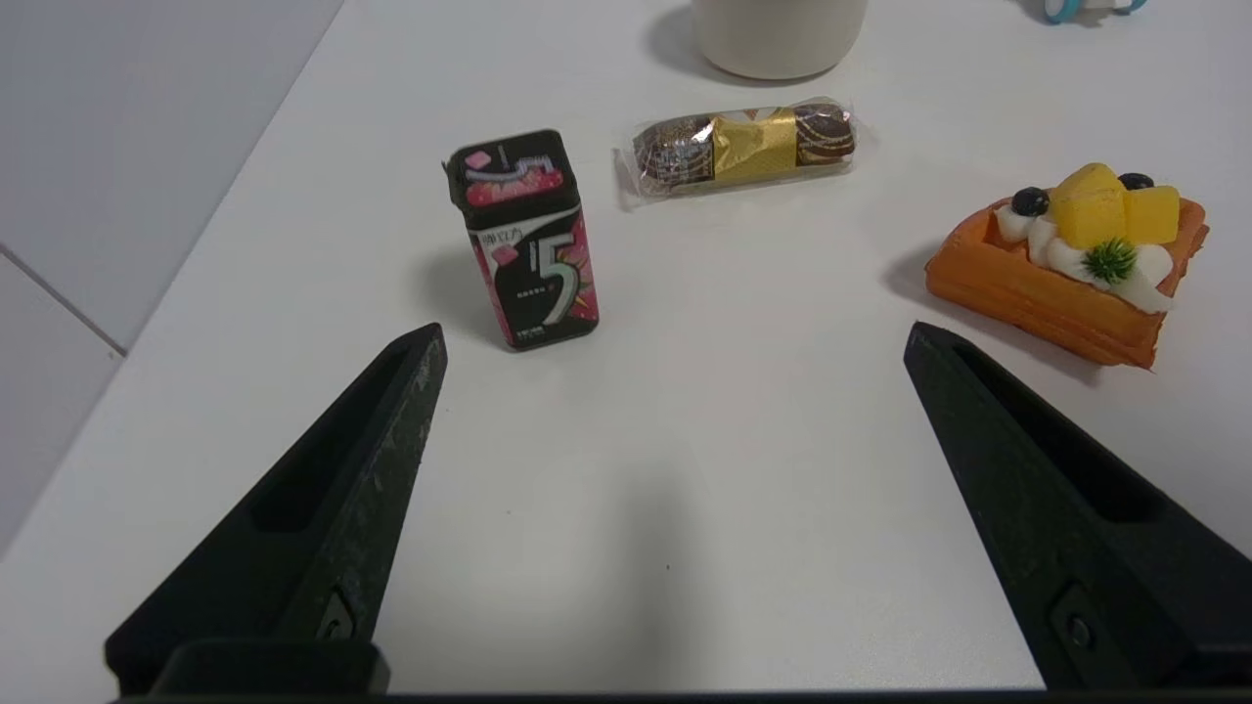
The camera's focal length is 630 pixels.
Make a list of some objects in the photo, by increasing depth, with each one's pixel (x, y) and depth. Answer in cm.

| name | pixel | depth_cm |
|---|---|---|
| black gum container | [518, 199] | 21.4 |
| fruit waffle toy | [1092, 265] | 22.5 |
| wrapped chocolate snack | [816, 136] | 31.3 |

